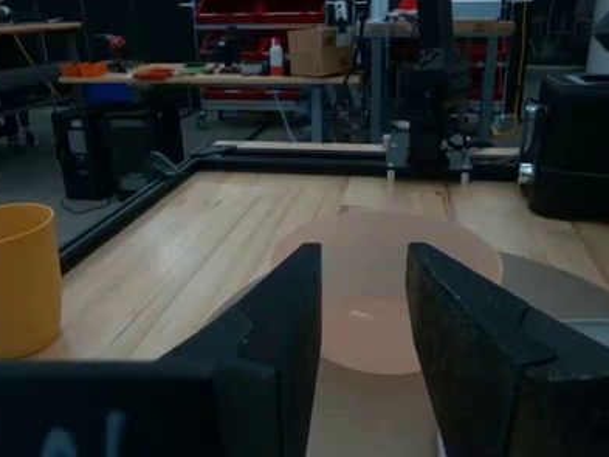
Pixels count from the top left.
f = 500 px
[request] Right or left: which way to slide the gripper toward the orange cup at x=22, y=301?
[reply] left
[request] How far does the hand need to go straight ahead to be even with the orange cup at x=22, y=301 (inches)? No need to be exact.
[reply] about 9 inches
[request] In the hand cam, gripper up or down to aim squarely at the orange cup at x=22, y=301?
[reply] down
